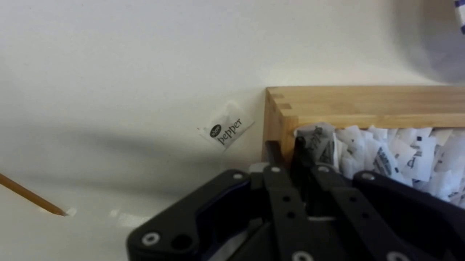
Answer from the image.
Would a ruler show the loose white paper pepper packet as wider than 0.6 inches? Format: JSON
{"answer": true}
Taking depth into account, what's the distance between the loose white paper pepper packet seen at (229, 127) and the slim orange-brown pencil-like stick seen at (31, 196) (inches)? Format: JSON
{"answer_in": 7.0}
